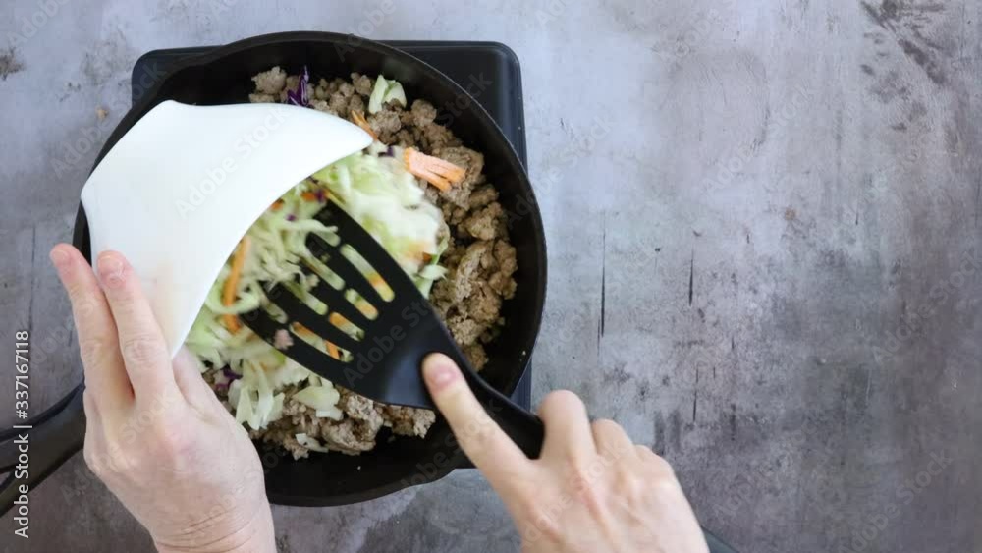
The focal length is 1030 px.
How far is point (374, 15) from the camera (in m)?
0.769
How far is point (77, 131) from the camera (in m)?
0.766
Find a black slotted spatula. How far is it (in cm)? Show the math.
Position in the image: (381, 331)
Edges: (278, 284), (540, 443)
Apparent span = sqrt((540 - 278)^2 + (443 - 284)^2) = 306 px
Real span: about 17.0 cm
Distance from the camera = focal length * real span / apparent span = 1030 * 17.0 / 306 = 57.2 cm
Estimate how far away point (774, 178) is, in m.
0.779
